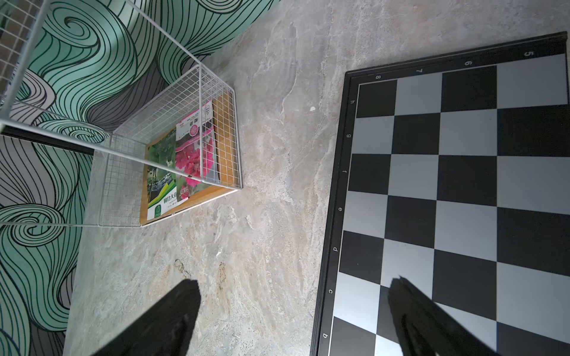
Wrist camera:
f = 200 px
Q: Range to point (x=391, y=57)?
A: Approx. 26.2 centimetres.
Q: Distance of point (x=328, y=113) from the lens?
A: Approx. 29.4 centimetres.
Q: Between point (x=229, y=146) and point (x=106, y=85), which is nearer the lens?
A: Point (x=229, y=146).
